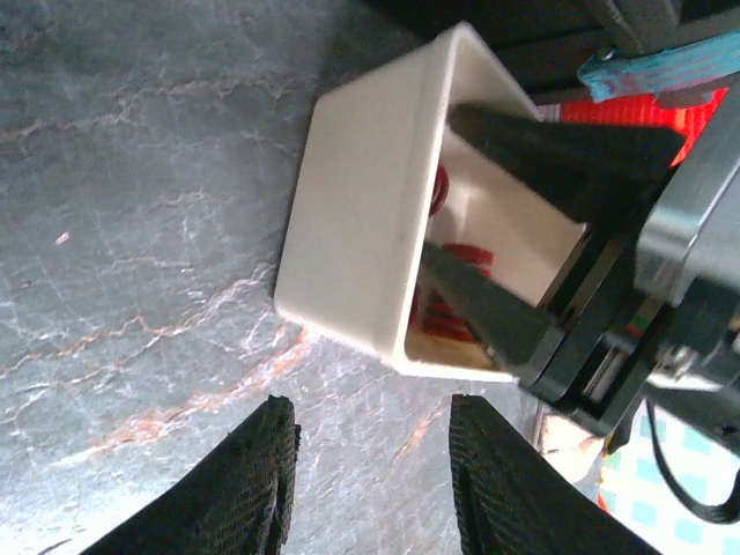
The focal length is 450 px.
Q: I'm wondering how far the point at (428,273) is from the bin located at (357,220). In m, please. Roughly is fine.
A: 0.04 metres
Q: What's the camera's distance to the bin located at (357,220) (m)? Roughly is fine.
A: 0.15 metres
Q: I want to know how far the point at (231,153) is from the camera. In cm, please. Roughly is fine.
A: 17 centimetres
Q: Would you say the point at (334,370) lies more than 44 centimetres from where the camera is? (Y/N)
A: N
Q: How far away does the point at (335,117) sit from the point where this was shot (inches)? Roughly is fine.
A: 7 inches
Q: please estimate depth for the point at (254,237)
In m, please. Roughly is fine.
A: 0.18 metres
